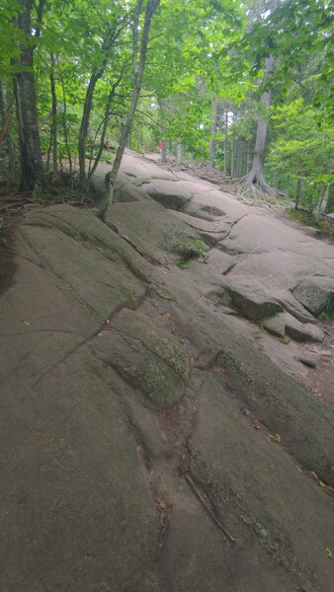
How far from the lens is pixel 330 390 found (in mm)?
6281

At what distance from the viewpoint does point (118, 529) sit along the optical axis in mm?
2119

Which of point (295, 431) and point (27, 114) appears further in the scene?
point (27, 114)

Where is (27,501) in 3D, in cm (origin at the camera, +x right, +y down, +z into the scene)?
(-90, 133, 204)

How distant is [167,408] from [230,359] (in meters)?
1.54

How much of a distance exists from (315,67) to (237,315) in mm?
11910

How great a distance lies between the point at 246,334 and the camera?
7141 millimetres

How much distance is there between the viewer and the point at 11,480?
6.91 feet

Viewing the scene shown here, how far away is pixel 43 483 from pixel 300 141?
539 inches

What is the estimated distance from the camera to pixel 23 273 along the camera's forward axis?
3.78 meters

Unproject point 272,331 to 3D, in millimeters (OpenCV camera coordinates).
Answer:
(2613, 871, 7832)

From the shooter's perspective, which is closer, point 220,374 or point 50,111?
point 220,374

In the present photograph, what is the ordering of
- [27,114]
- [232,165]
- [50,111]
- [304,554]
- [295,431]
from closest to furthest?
[304,554] < [295,431] < [27,114] < [50,111] < [232,165]

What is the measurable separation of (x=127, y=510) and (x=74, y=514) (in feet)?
1.24

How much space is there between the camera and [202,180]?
1834 centimetres

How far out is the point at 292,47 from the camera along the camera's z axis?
203 inches

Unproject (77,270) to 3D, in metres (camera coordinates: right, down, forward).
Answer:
(-1.22, -0.34, 4.31)

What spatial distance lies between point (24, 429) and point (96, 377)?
778mm

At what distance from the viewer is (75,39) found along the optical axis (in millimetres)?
6090

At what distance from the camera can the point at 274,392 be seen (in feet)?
14.0

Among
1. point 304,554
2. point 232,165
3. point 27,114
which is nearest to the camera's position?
point 304,554

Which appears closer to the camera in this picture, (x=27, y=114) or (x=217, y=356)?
(x=217, y=356)

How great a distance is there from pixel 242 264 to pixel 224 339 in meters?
5.53
